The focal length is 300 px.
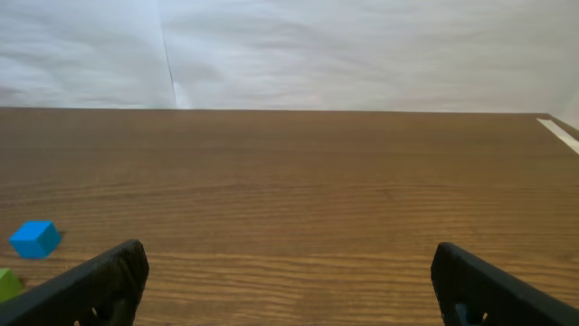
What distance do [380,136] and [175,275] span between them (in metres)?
0.411

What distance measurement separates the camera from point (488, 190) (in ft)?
1.350

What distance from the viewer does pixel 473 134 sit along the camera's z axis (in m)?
0.556

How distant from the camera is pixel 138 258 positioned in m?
0.096

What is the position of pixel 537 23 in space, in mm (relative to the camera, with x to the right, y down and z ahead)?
(458, -260, 539)

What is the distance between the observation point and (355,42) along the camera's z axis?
558 millimetres

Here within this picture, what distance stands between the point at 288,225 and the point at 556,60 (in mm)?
639

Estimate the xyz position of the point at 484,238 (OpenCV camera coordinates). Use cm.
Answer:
(22.5, 8.3, 33.6)

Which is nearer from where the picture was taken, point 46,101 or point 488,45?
point 488,45

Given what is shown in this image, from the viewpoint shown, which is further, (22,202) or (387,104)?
(387,104)

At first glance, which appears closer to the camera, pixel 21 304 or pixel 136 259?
pixel 21 304

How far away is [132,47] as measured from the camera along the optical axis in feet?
1.862

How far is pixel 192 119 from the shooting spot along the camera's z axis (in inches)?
23.52

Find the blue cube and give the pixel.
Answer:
[35,239]

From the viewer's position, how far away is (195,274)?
0.958 ft

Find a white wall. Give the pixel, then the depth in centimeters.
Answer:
[363,54], 57.1 centimeters

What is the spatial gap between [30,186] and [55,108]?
1.031 ft

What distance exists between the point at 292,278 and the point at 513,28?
0.607 m

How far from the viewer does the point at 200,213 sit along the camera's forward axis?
36.6cm
